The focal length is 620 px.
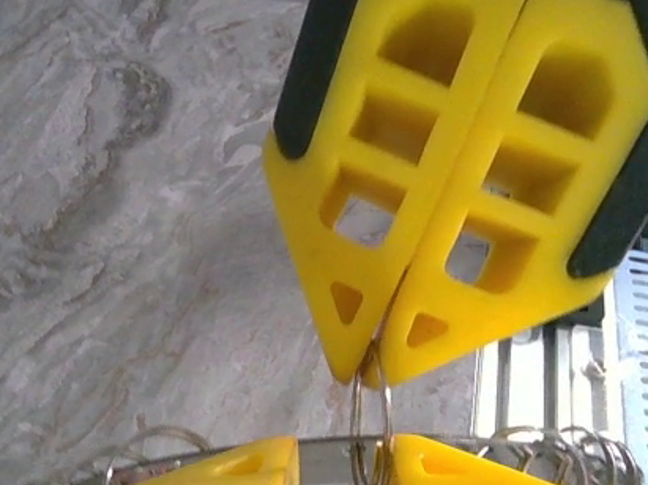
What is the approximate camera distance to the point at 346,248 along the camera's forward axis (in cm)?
8.7

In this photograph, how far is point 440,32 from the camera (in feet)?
0.269

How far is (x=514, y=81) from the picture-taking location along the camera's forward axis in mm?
77

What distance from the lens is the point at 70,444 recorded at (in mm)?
371

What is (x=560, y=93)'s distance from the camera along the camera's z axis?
85mm

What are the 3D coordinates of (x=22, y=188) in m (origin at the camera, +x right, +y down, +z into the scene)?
(-0.241, -0.043, 0.494)

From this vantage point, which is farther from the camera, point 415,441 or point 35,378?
point 35,378

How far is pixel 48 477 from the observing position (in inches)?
14.14

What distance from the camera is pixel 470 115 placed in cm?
7.9

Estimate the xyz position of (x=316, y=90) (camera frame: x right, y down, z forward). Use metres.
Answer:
(-0.001, -0.020, 0.082)

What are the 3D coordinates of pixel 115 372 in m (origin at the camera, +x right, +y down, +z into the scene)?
(-0.134, 0.084, 0.399)

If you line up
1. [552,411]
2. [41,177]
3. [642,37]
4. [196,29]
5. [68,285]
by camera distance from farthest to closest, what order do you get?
[196,29]
[41,177]
[68,285]
[552,411]
[642,37]

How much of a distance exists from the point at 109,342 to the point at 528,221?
0.377 m

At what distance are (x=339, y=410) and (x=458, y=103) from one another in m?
0.328

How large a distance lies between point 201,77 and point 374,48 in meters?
0.527

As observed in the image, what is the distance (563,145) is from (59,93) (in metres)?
0.571

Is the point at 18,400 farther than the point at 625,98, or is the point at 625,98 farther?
the point at 18,400

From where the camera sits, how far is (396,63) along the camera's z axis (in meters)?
0.087

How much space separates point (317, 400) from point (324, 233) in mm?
315

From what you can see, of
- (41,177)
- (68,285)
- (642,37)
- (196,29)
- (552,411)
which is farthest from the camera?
(196,29)

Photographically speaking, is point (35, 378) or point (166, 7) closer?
point (35, 378)

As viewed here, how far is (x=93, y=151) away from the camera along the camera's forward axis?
0.519 m

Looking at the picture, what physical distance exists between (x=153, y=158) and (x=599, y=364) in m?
0.371
